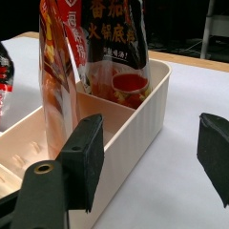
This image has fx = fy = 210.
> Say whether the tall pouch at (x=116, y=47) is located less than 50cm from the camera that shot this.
yes
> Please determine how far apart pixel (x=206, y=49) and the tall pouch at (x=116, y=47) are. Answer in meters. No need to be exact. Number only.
1.64
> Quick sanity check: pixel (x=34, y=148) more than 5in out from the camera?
yes
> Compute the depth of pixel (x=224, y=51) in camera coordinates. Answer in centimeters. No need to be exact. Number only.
182
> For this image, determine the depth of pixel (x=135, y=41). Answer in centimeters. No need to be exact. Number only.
19
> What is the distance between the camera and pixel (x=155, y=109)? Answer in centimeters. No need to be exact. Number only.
23
